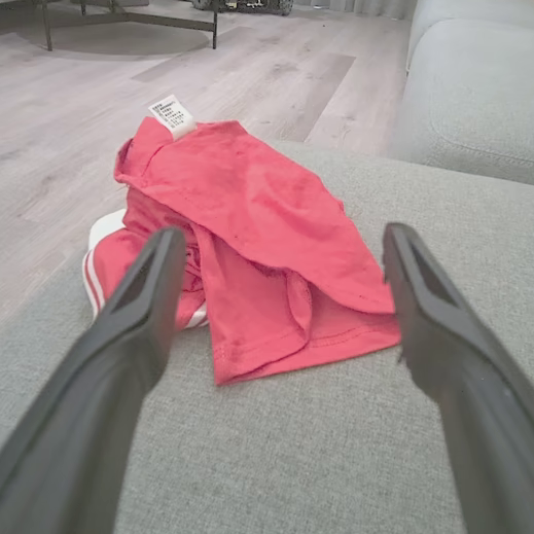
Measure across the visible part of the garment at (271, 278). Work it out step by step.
Physical span ≈ 18.6 cm
Edge pixels: (126, 193), (387, 347)
Span in the image = √((387 − 126)² + (347 − 193)²) = 303 px
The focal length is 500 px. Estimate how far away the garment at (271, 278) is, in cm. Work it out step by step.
Depth = focal length × physical span ÷ span in the image = 500 × 18.6 ÷ 303 = 30.7 cm
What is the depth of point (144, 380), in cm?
7.9
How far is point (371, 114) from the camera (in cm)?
180.2
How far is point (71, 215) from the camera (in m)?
1.055
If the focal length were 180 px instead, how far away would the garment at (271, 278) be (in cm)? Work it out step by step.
Depth = focal length × physical span ÷ span in the image = 180 × 18.6 ÷ 303 = 11.0 cm
